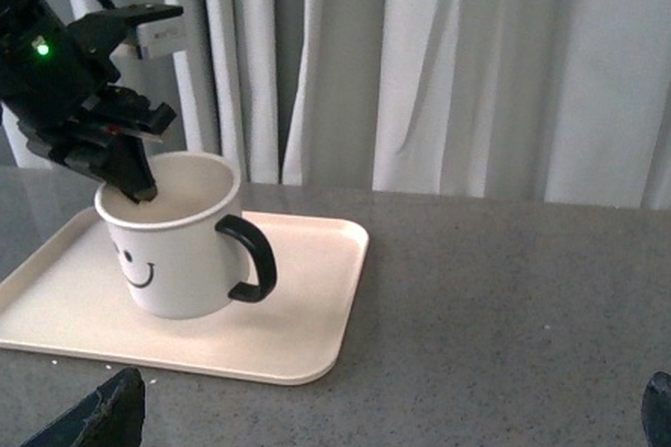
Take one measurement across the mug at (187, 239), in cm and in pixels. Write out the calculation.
Physical span ≈ 12.1 cm
Edges: (154, 157), (217, 310)
Span in pixels = sqrt((217 - 154)^2 + (310 - 157)^2) = 165 px
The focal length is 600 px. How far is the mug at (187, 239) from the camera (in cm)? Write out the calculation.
Distance = focal length * physical span / span in pixels = 600 * 12.1 / 165 = 44.0 cm
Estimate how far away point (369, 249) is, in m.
0.590
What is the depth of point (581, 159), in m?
0.620
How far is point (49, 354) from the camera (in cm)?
46.1
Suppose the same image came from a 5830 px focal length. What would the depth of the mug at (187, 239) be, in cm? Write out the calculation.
Distance = focal length * physical span / span in pixels = 5830 * 12.1 / 165 = 427.5 cm
